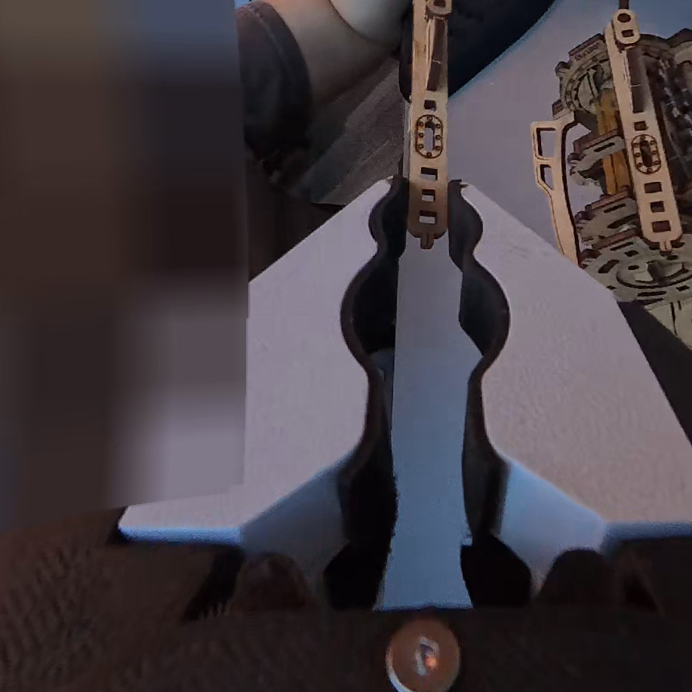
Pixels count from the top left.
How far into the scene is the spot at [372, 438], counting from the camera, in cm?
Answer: 7.7 cm.
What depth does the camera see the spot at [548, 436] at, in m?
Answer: 0.074 m.
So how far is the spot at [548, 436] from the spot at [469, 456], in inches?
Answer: 0.4 in.
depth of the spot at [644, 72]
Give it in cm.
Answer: 15.5 cm.
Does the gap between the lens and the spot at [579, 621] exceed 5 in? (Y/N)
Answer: N.
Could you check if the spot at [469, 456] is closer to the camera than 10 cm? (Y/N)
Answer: Y.
